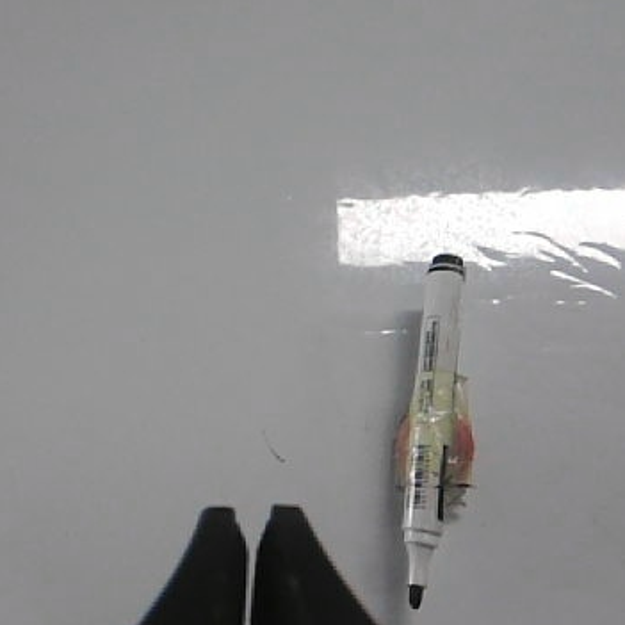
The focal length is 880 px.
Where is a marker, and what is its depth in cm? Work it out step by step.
Location: (435, 383)
Opposite edges: (419, 606), (444, 255)
Apparent span = √((444 - 419)² + (606 - 255)²) = 352 px
True span ≈ 13.6 cm
Distance from the camera = focal length × true span / apparent span = 880 × 13.6 / 352 = 34.0 cm
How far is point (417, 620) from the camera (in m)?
0.326
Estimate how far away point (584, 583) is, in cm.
33.1
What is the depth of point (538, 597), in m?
0.329
